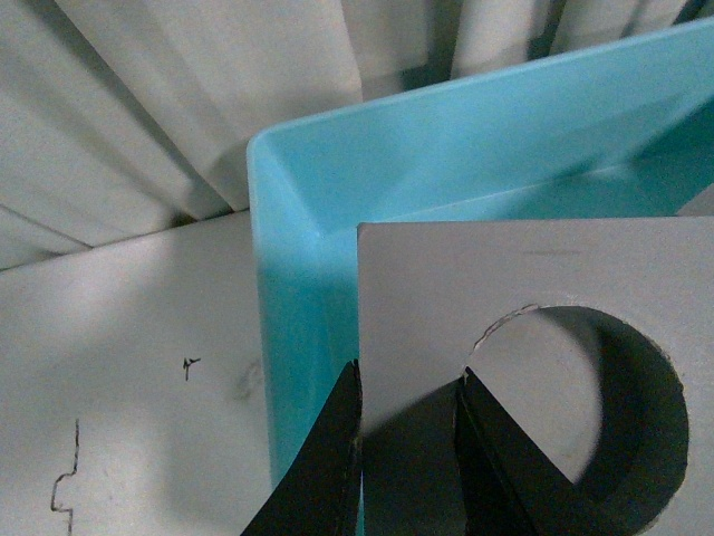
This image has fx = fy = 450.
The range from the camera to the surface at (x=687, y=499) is 9cm.
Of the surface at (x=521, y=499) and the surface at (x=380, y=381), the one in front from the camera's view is the surface at (x=521, y=499).
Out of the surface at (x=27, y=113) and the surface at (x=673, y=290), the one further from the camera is the surface at (x=27, y=113).
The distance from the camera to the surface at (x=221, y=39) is 19cm.
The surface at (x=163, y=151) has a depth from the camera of 26cm.
